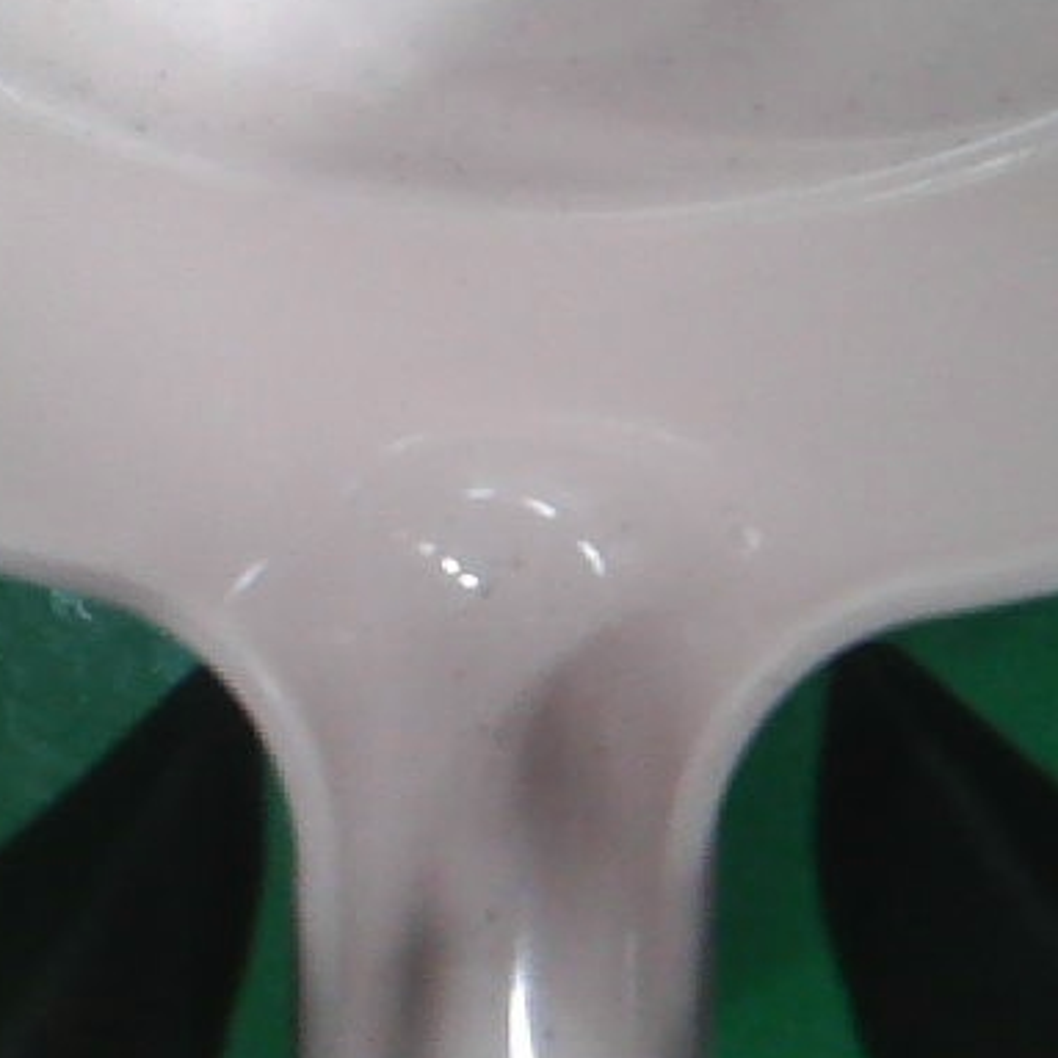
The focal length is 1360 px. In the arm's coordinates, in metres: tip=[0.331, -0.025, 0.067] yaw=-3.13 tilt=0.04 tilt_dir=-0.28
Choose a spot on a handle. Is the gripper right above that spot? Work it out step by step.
Handle: pixel (495, 907)
Where the gripper would land: (548, 747)
Offset right in the image ≈ -0.003 m
Offset up in the image ≈ 0.004 m
Image right, in the arm's axes = (cos(yaw), sin(yaw)) = (cos(-3.13), sin(-3.13)) = (-1.000, -0.012)
Image up, in the arm's axes = (-sin(yaw), cos(yaw)) = (0.012, -1.000)
Move = offset right × image right + offset up × image up = -0.003 × (-1.000, -0.012) + 0.004 × (0.012, -1.000) = (0.003, -0.004) m
Goal = tip + move = (0.331, -0.025) + (0.003, -0.004) = (0.334, -0.029) m
Distance to move = √(0.003² + (-0.004)²) = 0.005 m
Lined up (within 0.02 m)? 0.005 < 0.02, so yes
